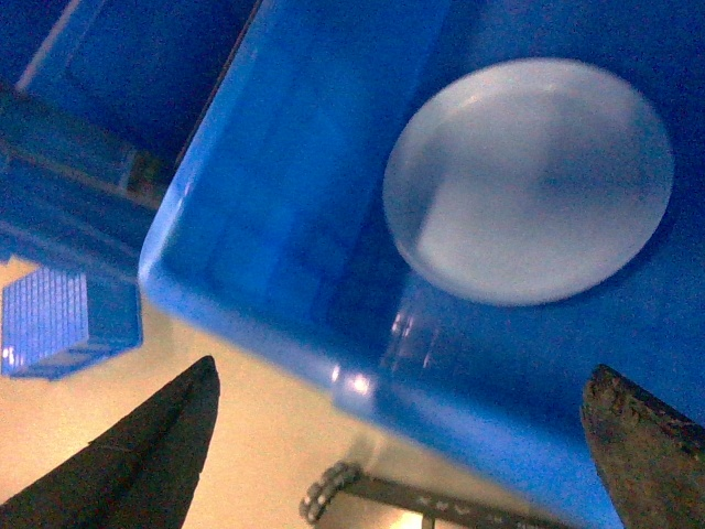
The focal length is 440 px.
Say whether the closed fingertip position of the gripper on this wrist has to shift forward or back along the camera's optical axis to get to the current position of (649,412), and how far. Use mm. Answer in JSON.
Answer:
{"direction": "back", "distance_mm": 21}

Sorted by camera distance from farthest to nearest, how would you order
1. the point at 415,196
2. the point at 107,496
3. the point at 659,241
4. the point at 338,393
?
the point at 415,196, the point at 659,241, the point at 338,393, the point at 107,496

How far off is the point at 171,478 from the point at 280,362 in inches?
3.46

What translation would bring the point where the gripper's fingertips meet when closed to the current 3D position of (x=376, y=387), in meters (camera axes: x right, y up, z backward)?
(-0.004, -0.015, -0.046)

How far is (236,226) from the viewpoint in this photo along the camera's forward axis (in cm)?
24.3

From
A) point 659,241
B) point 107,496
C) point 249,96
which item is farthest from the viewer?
point 659,241

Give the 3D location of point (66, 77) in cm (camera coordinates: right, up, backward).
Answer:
(-23.7, 15.9, -35.4)

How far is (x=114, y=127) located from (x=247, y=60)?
9.10 inches

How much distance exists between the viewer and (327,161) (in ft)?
1.015

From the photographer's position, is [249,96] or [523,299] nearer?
[249,96]

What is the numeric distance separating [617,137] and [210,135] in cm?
26.8

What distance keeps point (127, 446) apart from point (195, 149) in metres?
0.185

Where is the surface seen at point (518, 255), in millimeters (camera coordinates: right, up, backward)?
(111, 14, -309)

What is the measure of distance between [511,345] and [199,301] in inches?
8.11

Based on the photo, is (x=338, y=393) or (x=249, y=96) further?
(x=249, y=96)

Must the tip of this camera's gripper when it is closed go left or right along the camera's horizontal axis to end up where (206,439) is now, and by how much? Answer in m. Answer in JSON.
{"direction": "left", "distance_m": 0.042}

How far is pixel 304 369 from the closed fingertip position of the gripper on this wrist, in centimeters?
6.8

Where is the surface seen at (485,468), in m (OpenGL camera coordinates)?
(0.039, -0.061, -0.138)

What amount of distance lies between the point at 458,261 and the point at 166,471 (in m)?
0.272

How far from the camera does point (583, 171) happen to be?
0.311m

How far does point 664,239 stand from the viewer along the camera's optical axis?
0.928ft

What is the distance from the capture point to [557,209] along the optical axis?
309 mm

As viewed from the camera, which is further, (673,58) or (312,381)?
(673,58)

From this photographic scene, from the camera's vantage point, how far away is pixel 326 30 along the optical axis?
0.902 feet

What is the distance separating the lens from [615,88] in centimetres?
30.6

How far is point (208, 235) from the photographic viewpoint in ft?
0.741

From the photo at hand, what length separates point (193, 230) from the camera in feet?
0.712
